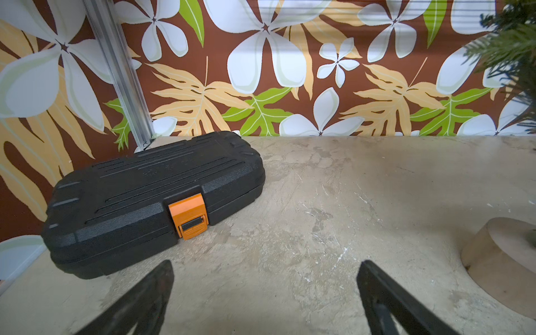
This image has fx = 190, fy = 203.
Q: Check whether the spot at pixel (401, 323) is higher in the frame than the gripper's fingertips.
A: No
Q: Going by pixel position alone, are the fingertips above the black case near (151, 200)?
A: No
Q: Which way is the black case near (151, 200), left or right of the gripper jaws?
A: Left
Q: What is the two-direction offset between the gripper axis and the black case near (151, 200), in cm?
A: 12.4 centimetres left and 3.4 centimetres down
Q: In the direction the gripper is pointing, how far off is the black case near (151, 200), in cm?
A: Around 10.3 centimetres
